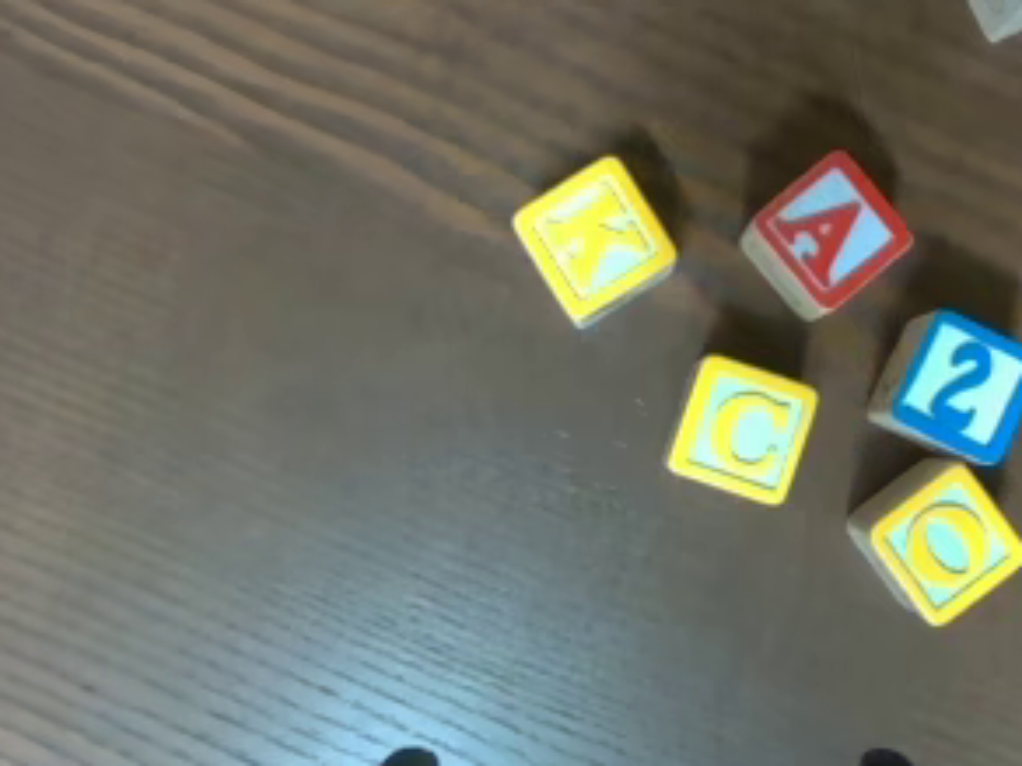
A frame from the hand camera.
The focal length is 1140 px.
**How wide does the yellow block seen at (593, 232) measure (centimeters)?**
3 centimetres.

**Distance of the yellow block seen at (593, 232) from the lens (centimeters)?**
27 centimetres.

